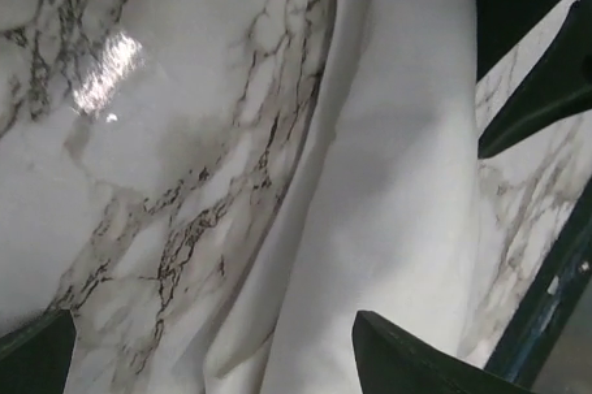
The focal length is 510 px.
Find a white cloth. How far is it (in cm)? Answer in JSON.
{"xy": [385, 239], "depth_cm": 16.5}
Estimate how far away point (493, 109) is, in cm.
27.7
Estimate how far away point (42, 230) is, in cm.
14.2
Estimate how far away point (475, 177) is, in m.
0.17
